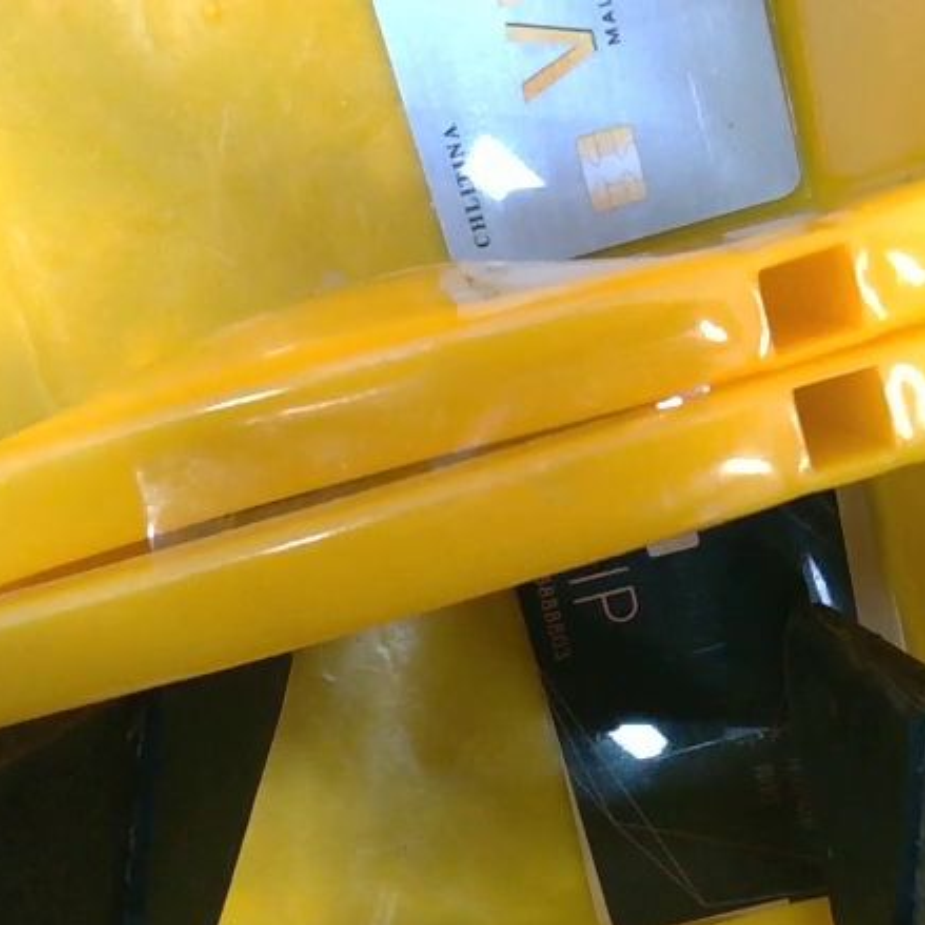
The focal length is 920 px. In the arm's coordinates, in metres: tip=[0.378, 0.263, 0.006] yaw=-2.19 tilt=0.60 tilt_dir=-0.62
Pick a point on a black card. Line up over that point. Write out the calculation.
Black card: at (658, 622)
Spot straight below the gripper: (528, 623)
Gap right in the image ≈ 0.021 m
Gap up in the image ≈ 0.000 m
Image right, in the arm's axes = (cos(yaw), sin(yaw)) = (cos(-2.19), sin(-2.19)) = (-0.580, -0.814)
Image up, in the arm's axes = (-sin(yaw), cos(yaw)) = (0.814, -0.580)
Move = gap right · image right + gap up · image up = 0.021 · (-0.580, -0.814) + 0.000 · (0.814, -0.580) = (-0.012, -0.017) m
Goal = tip + move = (0.378, 0.263) + (-0.012, -0.017) = (0.366, 0.246) m
Length of the move = √((-0.012)² + (-0.017)²) = 0.021 m
Already lined up (within 0.02 m)? 0.021 ≥ 0.02, so no
